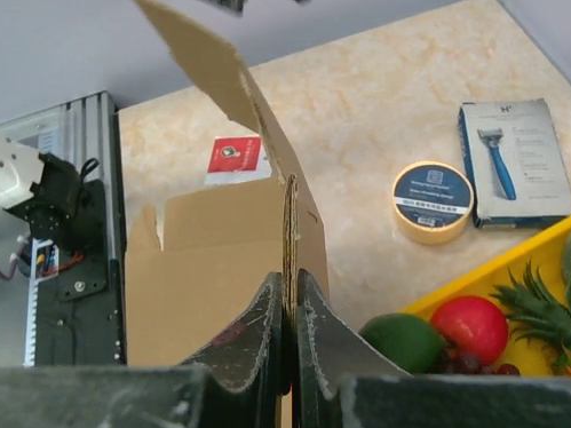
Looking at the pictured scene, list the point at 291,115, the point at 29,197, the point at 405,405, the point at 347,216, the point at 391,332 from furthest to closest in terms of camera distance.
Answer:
the point at 291,115 > the point at 347,216 > the point at 29,197 > the point at 391,332 > the point at 405,405

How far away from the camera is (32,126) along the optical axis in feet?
2.72

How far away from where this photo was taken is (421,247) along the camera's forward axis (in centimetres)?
57.0

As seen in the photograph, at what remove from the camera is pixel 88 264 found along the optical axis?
0.64 metres

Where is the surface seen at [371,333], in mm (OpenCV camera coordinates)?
(83, 115, 426)

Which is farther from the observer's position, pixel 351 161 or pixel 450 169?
pixel 351 161

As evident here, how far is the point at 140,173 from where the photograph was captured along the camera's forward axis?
0.73m

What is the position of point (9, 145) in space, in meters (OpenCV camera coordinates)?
(-0.316, -0.078, 0.524)

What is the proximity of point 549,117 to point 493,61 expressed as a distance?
16.3 centimetres

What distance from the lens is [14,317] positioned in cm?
63.4

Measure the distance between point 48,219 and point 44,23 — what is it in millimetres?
352

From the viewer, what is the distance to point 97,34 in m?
0.76

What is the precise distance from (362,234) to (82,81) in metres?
0.58

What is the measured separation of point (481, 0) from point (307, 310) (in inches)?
34.08

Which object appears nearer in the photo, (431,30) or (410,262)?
(410,262)

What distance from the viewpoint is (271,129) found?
0.625ft

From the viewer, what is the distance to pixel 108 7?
72.4cm

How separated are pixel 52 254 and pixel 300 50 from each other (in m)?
0.53

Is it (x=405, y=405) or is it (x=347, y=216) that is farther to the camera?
(x=347, y=216)

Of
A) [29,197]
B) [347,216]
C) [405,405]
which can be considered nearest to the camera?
[405,405]

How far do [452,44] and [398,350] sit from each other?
562 millimetres

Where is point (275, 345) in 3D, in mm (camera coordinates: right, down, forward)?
(-2, 27, 91)

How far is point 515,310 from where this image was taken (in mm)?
463
